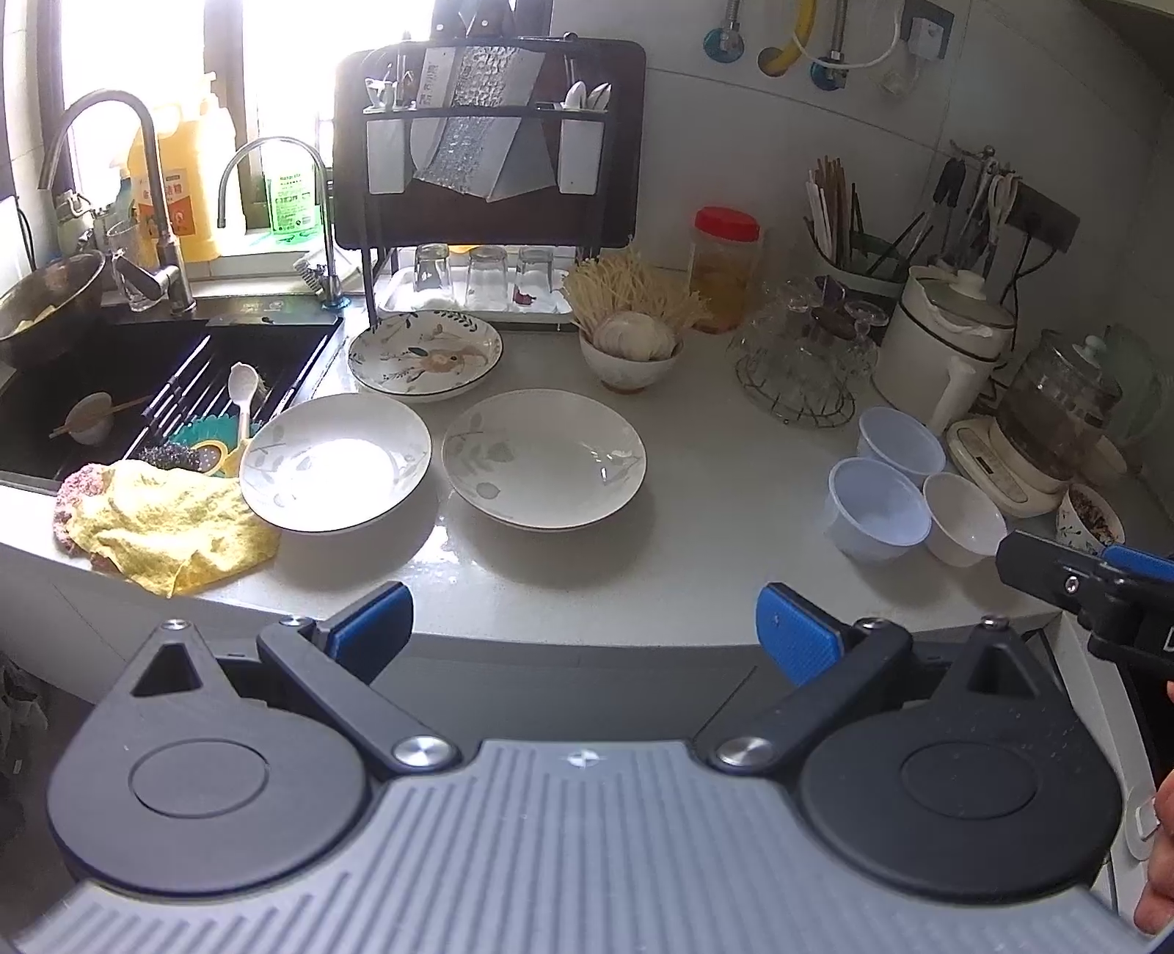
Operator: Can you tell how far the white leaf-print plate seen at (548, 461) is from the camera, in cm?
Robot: 52.6 centimeters, roughly.
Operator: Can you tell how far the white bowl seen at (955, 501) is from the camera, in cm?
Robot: 52.7 centimeters, roughly.
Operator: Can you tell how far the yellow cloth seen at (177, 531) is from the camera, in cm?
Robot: 40.3 centimeters, roughly.
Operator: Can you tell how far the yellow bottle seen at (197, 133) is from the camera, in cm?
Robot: 59.0 centimeters, roughly.
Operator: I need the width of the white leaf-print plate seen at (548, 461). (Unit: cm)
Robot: Looks like 18.3 centimeters.
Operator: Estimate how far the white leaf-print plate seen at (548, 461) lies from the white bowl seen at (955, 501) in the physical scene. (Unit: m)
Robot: Somewhere around 0.463 meters.
